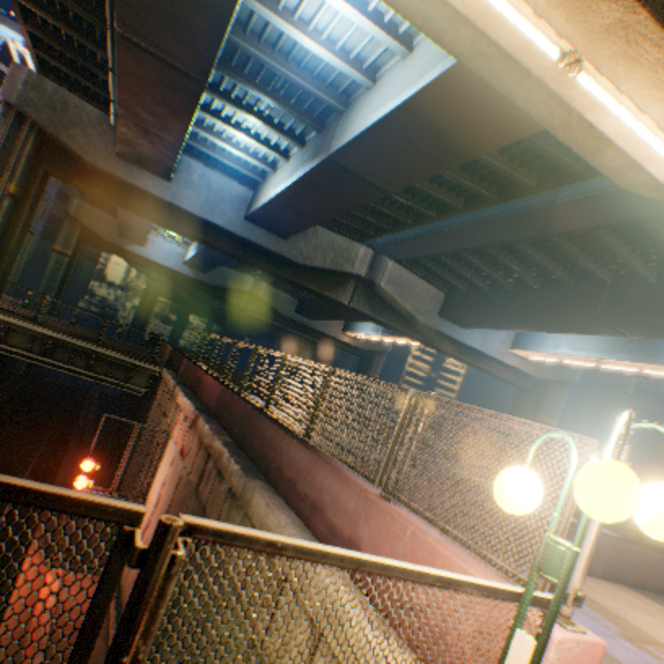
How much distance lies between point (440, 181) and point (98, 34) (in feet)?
36.3

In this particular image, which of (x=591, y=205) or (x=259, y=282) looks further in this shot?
(x=259, y=282)

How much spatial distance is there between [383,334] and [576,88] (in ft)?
130

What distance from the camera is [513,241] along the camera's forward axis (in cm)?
1885

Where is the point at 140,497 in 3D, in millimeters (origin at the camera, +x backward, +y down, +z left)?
(-17094, 5471, 6190)

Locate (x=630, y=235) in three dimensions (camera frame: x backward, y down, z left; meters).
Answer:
(-15.66, -2.92, -9.19)

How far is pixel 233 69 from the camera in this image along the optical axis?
50.1 ft

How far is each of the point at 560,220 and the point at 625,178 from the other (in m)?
8.85

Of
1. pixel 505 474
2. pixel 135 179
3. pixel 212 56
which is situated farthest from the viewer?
pixel 135 179

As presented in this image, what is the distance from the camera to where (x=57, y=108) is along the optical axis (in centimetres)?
2170

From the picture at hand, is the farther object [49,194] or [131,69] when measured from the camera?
[49,194]

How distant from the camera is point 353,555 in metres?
2.47

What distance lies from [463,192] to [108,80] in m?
12.5

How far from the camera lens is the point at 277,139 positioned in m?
18.6

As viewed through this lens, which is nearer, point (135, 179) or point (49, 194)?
point (135, 179)

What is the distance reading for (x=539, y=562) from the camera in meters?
2.58

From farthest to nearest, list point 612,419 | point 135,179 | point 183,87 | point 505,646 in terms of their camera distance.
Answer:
point 612,419 > point 135,179 > point 183,87 > point 505,646

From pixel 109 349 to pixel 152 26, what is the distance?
1637cm

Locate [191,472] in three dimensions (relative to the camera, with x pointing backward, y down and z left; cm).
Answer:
(-1281, 351, 341)

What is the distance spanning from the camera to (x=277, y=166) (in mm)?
21125

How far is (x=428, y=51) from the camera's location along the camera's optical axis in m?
10.4

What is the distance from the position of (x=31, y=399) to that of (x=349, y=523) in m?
45.1

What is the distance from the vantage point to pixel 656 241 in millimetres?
14623
